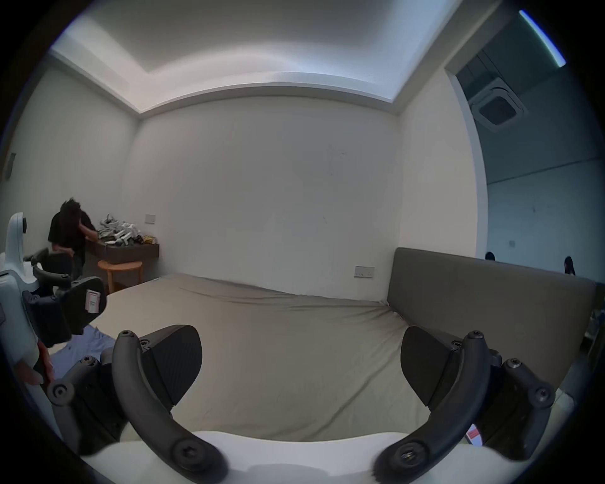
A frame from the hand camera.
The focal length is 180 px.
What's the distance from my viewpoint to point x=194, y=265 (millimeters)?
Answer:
1451
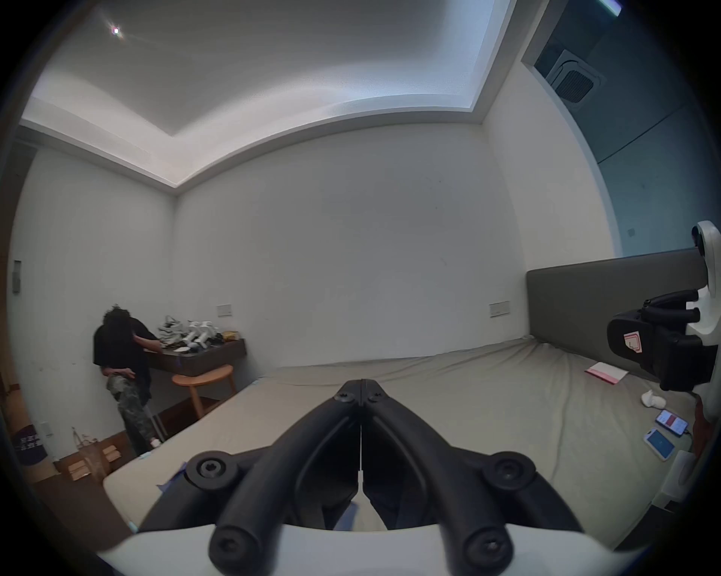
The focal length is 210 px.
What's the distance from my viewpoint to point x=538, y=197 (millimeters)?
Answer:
1002
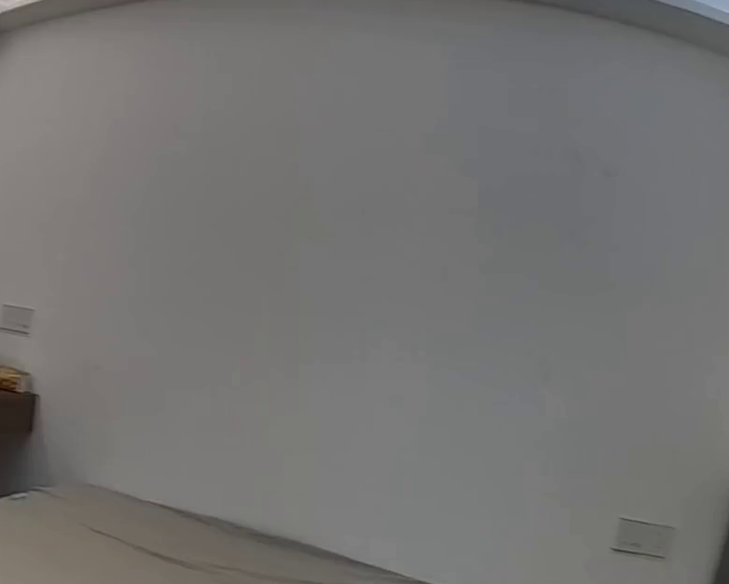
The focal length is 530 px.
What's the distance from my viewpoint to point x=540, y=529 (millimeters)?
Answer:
1259
